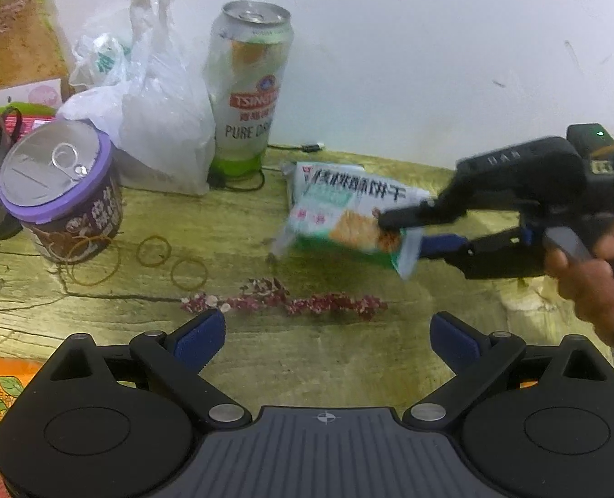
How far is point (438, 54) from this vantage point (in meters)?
0.28

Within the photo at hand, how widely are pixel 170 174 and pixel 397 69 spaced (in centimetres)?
23.8

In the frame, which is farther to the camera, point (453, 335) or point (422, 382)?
point (422, 382)

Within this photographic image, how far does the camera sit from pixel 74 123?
0.22m

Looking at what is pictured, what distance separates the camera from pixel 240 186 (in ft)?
1.08

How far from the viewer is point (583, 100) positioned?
31.7 cm

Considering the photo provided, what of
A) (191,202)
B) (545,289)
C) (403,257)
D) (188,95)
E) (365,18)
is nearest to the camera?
(403,257)

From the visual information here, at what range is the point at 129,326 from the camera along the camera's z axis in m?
0.23

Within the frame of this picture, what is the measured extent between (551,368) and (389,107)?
334 millimetres

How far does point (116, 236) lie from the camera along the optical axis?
0.27 meters

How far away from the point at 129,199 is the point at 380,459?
12.38 inches

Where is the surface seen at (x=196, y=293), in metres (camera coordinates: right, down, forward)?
(-0.089, 0.036, 0.263)

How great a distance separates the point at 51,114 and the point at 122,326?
216mm

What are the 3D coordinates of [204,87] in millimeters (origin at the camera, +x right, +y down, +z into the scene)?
(-84, -129, 244)

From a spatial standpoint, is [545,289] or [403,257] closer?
[403,257]

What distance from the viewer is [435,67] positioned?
29.7 cm

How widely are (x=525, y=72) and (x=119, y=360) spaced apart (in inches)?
17.22

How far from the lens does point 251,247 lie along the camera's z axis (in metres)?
0.30

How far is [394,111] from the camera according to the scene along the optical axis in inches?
13.61

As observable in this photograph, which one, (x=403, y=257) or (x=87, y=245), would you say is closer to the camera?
(x=403, y=257)

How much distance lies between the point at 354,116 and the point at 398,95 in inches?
2.11

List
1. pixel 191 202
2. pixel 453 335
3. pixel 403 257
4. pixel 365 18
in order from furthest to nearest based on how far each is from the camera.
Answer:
pixel 191 202 > pixel 365 18 > pixel 403 257 > pixel 453 335

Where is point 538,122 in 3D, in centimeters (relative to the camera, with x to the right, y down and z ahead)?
(30.9, -16.9, 35.8)
